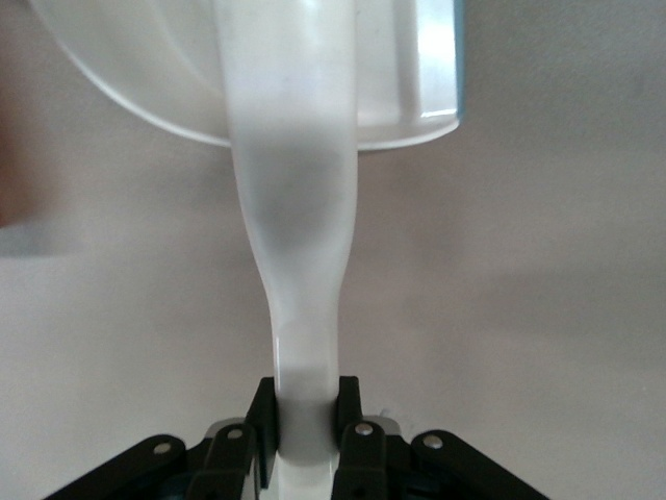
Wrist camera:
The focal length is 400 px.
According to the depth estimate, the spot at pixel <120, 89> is 17.2cm from the camera.
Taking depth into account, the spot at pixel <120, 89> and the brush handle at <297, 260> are 11.8cm apart.
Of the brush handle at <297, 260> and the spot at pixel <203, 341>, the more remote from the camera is the spot at pixel <203, 341>.
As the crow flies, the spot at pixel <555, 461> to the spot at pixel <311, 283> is 22.4cm.
